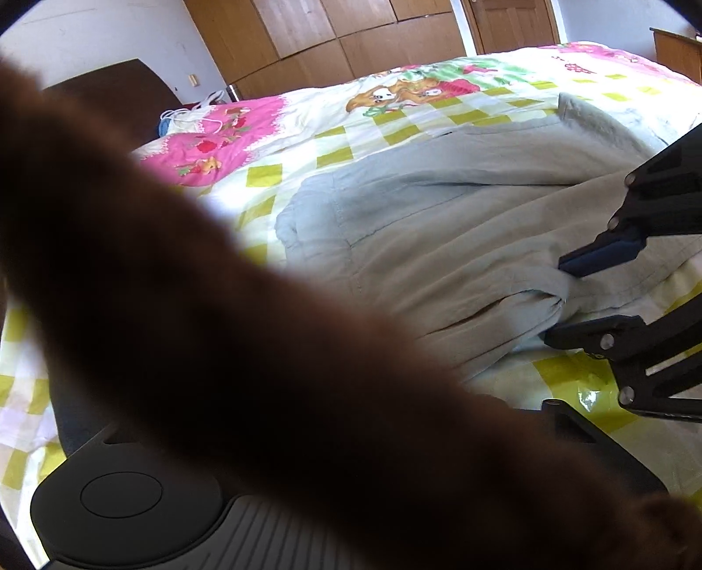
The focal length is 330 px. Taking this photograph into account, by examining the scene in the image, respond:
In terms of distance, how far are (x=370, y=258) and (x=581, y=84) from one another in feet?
2.100

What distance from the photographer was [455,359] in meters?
0.152

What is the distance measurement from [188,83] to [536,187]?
78.43 inches

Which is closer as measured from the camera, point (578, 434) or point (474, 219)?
point (578, 434)

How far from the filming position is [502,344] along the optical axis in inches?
5.81

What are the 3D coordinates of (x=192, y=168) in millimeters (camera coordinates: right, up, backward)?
(-359, 302, -630)

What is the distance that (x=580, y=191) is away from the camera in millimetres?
209

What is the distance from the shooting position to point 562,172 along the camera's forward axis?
0.231 m

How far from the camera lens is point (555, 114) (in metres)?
0.326

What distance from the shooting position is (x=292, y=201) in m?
0.375

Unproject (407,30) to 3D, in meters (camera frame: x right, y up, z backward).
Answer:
(0.375, 1.839, -1.620)

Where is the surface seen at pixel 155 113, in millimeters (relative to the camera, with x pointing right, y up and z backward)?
(-779, 752, -965)

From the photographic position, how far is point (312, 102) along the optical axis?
863mm

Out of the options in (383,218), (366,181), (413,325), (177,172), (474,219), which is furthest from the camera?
(177,172)

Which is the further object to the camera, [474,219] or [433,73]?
[433,73]

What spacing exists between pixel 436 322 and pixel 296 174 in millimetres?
374

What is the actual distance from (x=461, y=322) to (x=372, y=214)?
0.512ft

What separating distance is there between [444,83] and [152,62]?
147.2cm

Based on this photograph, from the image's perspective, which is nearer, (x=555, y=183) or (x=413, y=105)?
(x=555, y=183)

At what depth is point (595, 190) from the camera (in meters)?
0.206

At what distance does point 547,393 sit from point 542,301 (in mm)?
49

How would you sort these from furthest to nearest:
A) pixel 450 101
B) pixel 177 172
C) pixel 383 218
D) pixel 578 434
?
pixel 177 172, pixel 450 101, pixel 383 218, pixel 578 434

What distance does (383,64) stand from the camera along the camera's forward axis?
1.807 metres
